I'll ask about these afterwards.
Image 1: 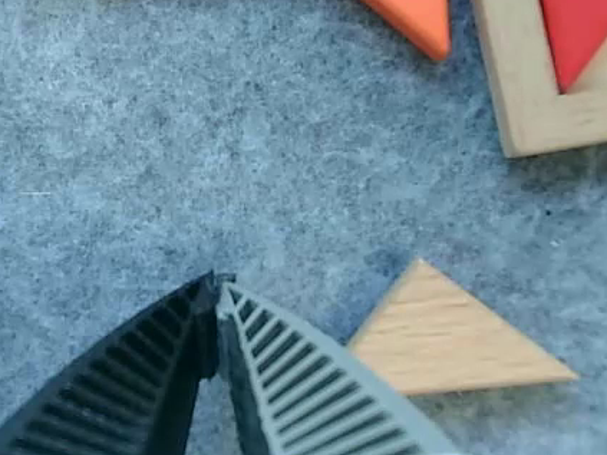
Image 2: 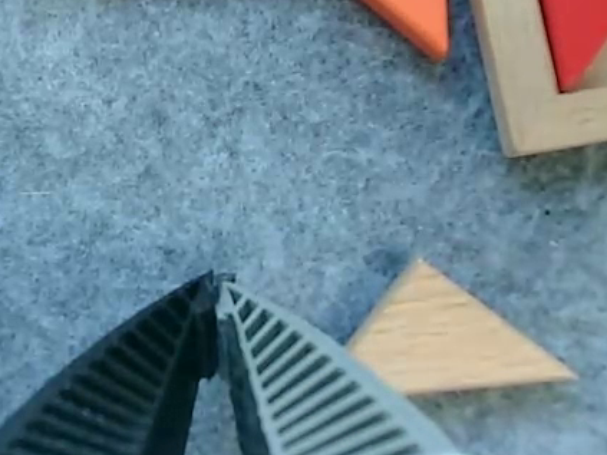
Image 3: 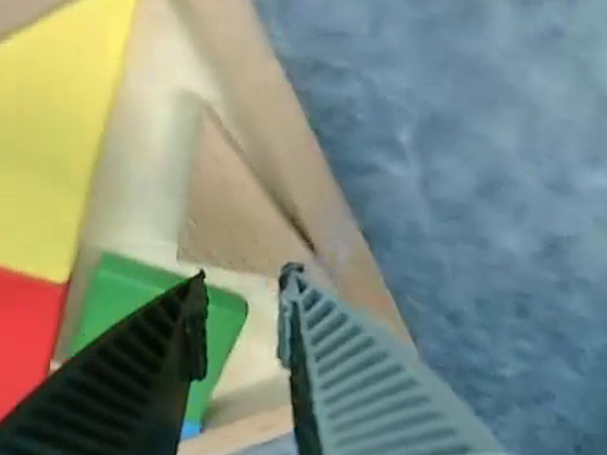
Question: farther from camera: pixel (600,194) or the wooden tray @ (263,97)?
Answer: pixel (600,194)

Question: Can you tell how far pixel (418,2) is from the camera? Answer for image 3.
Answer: 12.1 cm

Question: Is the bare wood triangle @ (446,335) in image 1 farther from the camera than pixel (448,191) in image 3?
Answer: no

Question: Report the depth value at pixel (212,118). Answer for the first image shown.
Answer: 12.8 cm

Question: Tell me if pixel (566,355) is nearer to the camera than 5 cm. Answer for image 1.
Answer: no

